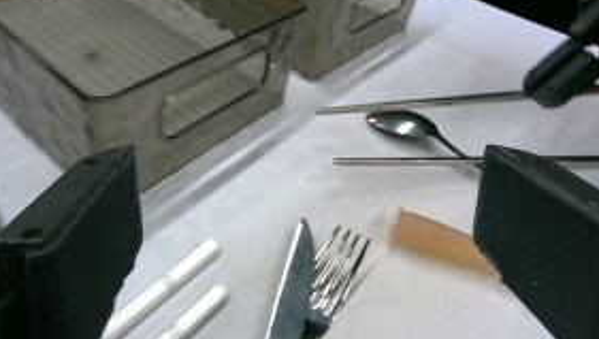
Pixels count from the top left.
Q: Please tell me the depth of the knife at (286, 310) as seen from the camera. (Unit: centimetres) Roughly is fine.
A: 22
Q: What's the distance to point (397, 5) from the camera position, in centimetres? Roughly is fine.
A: 40
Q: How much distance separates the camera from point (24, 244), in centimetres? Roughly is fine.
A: 6
